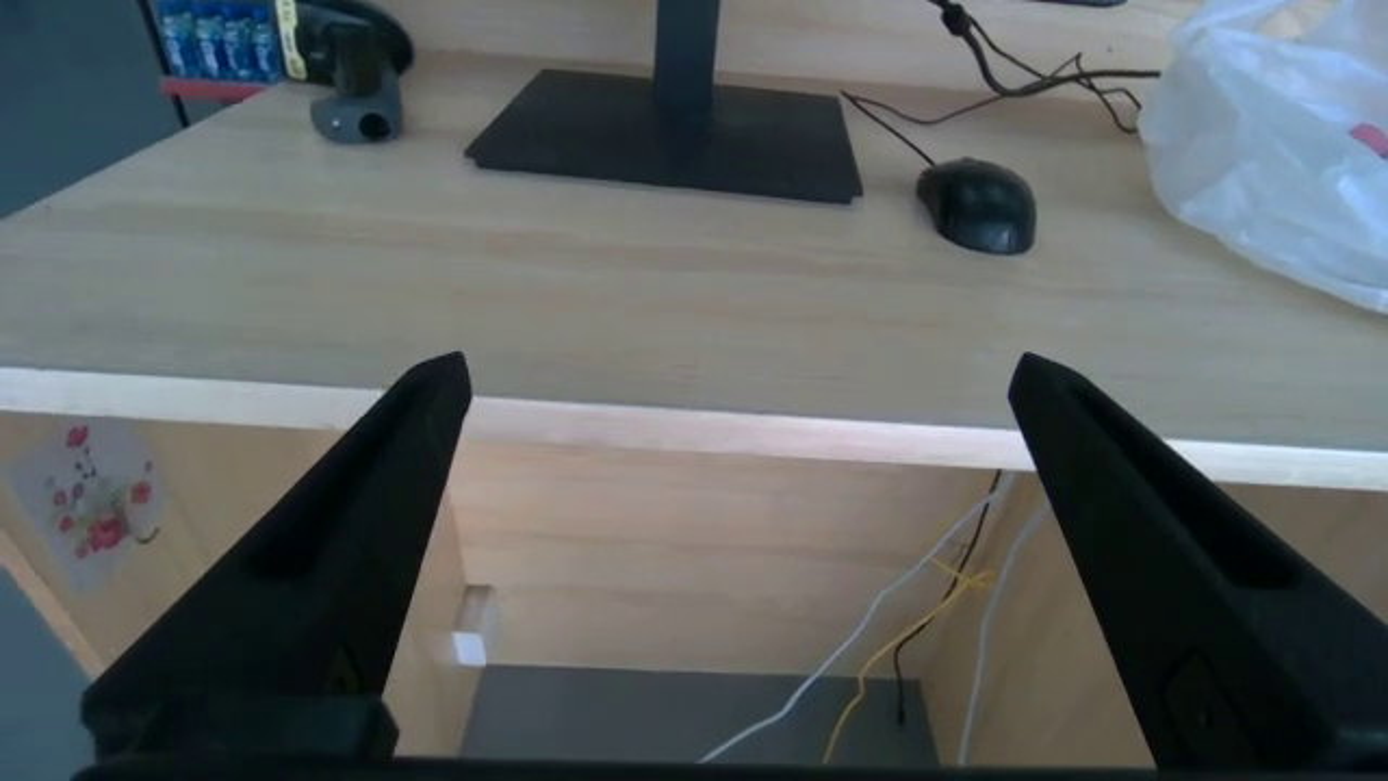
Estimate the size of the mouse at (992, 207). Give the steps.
True size ≈ 5.3 cm
Edge pixels: (924, 207), (1035, 207)
Apparent size = 1035 − 924 = 111 px
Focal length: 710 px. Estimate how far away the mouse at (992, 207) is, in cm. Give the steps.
Depth = focal length × true size / apparent size = 710 × 5.3 / 111 = 33.9 cm
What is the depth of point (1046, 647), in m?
0.783
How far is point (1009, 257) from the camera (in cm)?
34.6
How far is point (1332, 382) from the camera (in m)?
0.280
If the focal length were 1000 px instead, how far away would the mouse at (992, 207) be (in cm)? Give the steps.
Depth = focal length × true size / apparent size = 1000 × 5.3 / 111 = 47.7 cm
